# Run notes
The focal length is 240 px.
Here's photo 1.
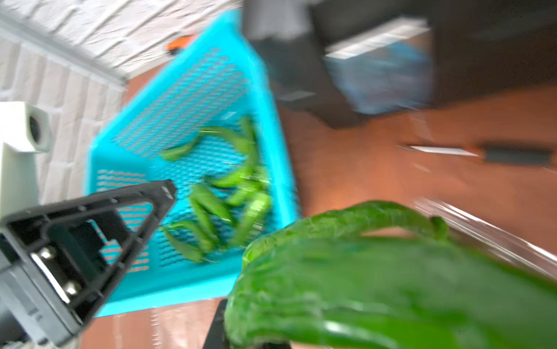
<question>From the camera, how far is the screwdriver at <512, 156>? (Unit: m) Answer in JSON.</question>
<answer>{"answer_m": 0.202}</answer>
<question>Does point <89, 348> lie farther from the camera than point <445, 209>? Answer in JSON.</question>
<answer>{"answer": true}</answer>
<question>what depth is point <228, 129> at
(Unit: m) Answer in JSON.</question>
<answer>{"answer_m": 0.362}</answer>
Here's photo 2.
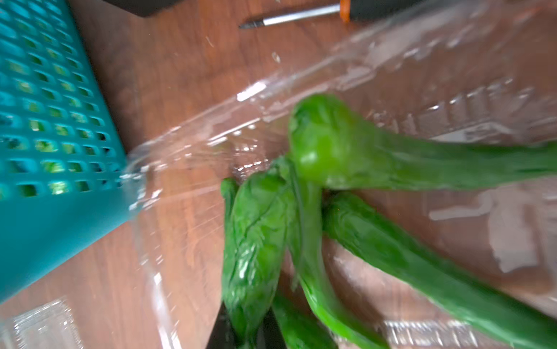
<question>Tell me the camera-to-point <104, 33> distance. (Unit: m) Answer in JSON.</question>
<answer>{"answer_m": 0.156}</answer>
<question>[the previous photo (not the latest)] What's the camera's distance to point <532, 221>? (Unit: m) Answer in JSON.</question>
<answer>{"answer_m": 0.197}</answer>
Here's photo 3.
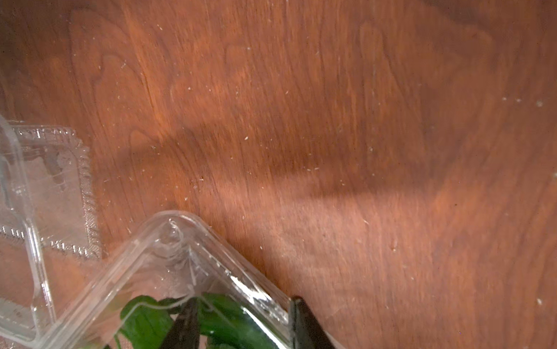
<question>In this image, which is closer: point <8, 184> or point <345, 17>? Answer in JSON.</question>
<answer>{"answer": "point <345, 17>"}</answer>
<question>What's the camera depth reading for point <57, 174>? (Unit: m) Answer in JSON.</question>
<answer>{"answer_m": 0.159}</answer>
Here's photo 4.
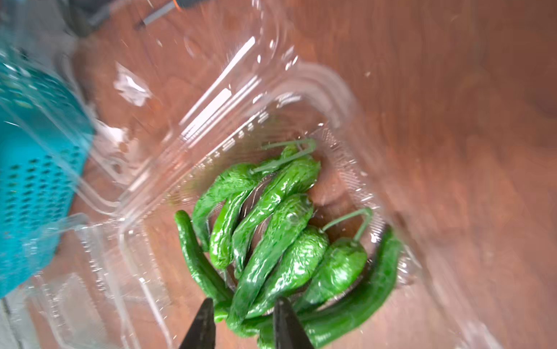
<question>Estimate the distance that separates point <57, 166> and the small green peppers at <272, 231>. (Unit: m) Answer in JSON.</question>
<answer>{"answer_m": 0.231}</answer>
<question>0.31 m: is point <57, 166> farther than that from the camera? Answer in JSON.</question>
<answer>{"answer": false}</answer>
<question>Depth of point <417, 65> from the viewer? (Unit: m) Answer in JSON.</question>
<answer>{"answer_m": 0.119}</answer>
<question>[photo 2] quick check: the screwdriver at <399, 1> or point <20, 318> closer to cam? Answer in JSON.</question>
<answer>{"answer": "screwdriver at <399, 1>"}</answer>
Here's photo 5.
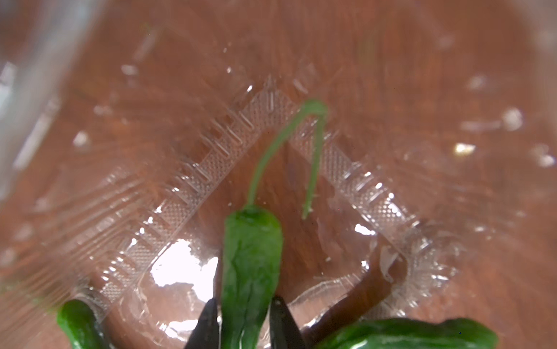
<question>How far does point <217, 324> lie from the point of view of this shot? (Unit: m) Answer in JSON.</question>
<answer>{"answer_m": 0.083}</answer>
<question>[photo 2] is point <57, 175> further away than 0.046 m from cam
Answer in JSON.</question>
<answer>{"answer": true}</answer>
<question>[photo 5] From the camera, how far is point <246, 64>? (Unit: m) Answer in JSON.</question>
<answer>{"answer_m": 0.075}</answer>
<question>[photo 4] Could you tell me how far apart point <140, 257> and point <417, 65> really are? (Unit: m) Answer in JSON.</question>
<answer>{"answer_m": 0.277}</answer>
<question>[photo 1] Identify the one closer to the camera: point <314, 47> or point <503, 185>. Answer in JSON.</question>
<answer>{"answer": "point <314, 47>"}</answer>
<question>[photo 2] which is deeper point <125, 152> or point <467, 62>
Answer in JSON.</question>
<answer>{"answer": "point <125, 152>"}</answer>
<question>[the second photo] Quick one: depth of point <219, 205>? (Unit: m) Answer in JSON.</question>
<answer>{"answer_m": 0.143}</answer>
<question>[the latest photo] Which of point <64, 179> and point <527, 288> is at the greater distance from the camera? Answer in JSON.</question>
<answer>{"answer": "point <527, 288>"}</answer>
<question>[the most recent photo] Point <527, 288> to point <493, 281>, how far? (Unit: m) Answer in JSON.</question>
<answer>{"answer_m": 0.013}</answer>
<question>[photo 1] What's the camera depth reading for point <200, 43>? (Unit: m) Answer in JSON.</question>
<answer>{"answer_m": 0.278}</answer>
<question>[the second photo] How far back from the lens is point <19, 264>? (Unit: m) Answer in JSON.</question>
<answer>{"answer_m": 0.092}</answer>
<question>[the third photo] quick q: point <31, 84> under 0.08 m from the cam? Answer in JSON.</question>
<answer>{"answer": false}</answer>
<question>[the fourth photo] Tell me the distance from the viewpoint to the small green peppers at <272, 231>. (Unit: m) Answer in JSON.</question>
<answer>{"answer_m": 0.139}</answer>
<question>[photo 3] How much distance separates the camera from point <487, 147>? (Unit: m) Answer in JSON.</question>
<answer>{"answer_m": 0.118}</answer>
